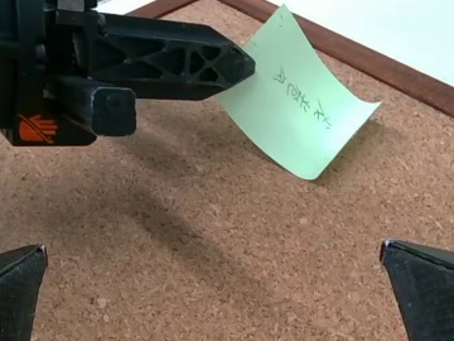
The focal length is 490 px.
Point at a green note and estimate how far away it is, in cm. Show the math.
Pixel: (303, 97)
Edges: (246, 50), (343, 148)
Size in the image = sqrt((343 - 246)^2 + (148 - 50)^2) = 138 px
Actual size: about 6.0 cm
Distance = focal length * actual size / size in the image = 490 * 6.0 / 138 = 21.3 cm
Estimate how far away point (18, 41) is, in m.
0.143
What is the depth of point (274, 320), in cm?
17.1
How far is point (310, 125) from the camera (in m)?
0.221
